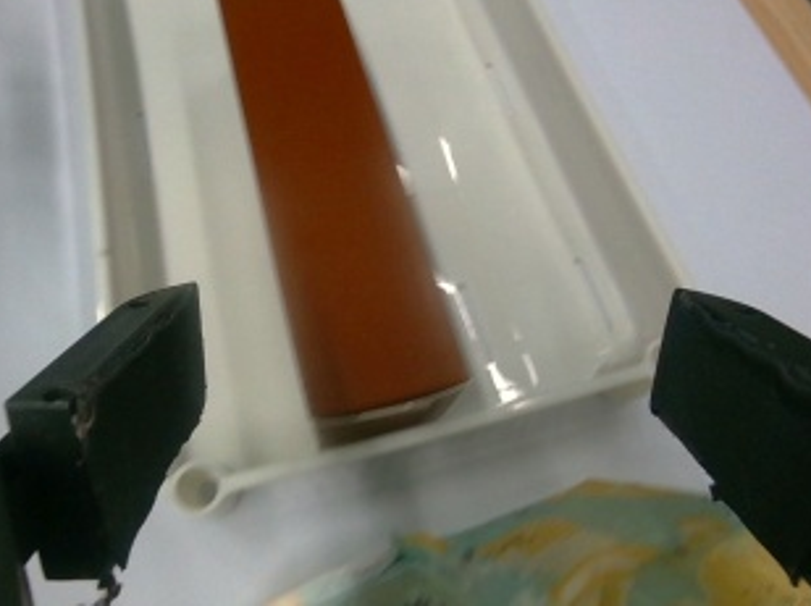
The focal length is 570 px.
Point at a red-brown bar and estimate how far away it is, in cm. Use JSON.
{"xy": [379, 352], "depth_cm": 16.6}
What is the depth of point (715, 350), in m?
0.080
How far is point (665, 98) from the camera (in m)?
0.299
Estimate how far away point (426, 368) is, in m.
0.165
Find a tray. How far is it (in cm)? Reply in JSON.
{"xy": [560, 274], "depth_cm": 24.8}
